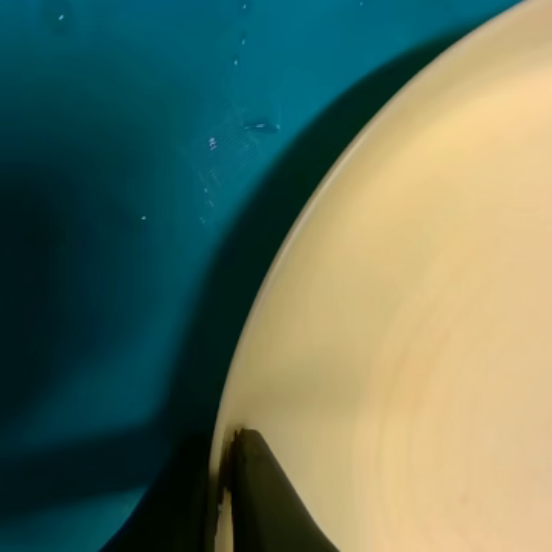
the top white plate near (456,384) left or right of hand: right
